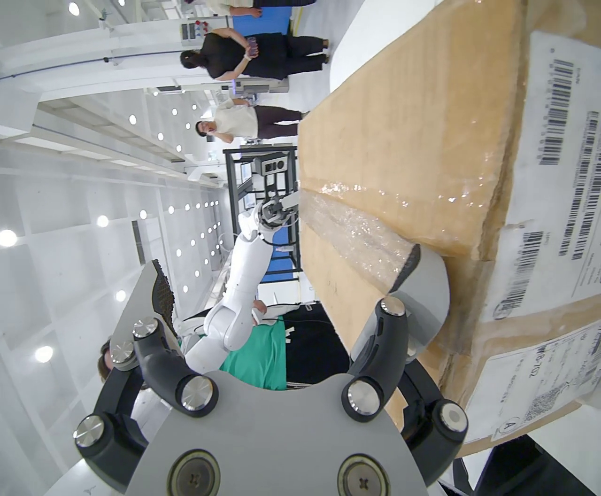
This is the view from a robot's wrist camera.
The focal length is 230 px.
Prompt: How far does the camera sit from point column 153, row 37?
Options: 80.0 feet | 39.6 feet | 19.7 feet | 9.7 feet
Response: 9.7 feet

Prompt: How much distance separates the camera from the tape located at column 360, row 231?
Options: 1.0 feet | 3.1 feet | 1.7 feet | 0.5 feet
Response: 0.5 feet

Prompt: Would point column 489, row 335 be more than 0.5 feet from the camera in this shot?
Options: Yes | No
Response: No

Prompt: Depth to point column 95, row 163, please.
Options: 7.9 feet | 12.7 feet
Response: 12.7 feet

Prompt: I need to know which is nearer the camera, point column 305, row 322 or point column 73, row 350.
Options: point column 73, row 350 | point column 305, row 322
Response: point column 305, row 322

Prompt: Out of point column 110, row 234 and point column 51, row 87, which is closer in?
Options: point column 110, row 234 | point column 51, row 87
Response: point column 51, row 87

Prompt: How far off is point column 51, row 87 from the tape located at column 360, row 231?
Options: 34.5 feet | 15.8 feet
Response: 15.8 feet

Prompt: Taking depth into account, what's the distance between point column 305, row 322 and point column 489, row 335?
Options: 2.7 feet | 4.8 feet
Response: 2.7 feet

